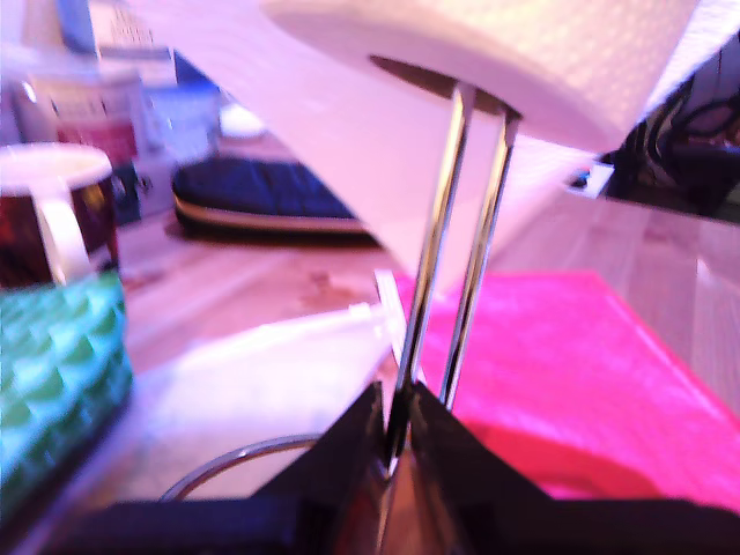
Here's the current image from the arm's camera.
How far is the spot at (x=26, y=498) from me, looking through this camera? 206 millimeters.
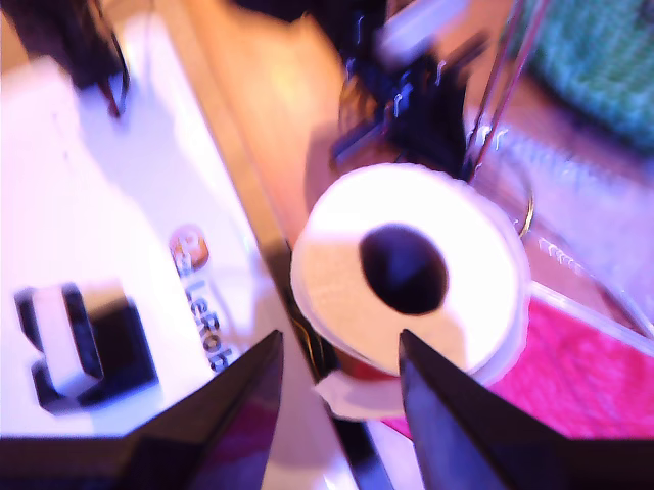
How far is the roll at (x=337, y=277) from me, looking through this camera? 205 millimeters.
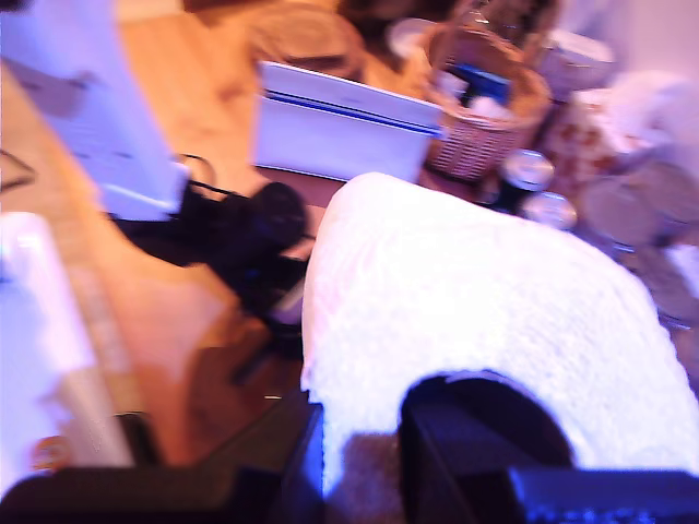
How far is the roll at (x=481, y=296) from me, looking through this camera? 92 millimeters.
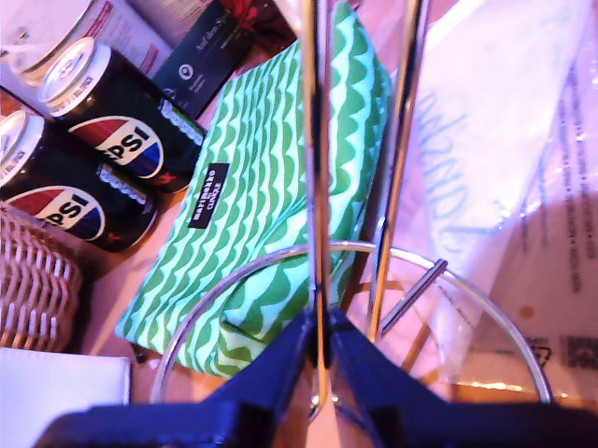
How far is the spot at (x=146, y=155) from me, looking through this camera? 309 millimeters.
